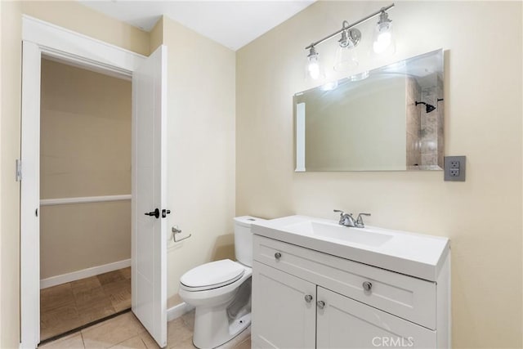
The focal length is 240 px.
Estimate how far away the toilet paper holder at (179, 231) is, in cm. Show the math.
Edges: (172, 234), (191, 234)
True size ≈ 15.9 cm
Apparent size = 191 - 172 = 19 px
Distance from the camera = focal length * true size / apparent size = 240 * 15.9 / 19 = 200.8 cm
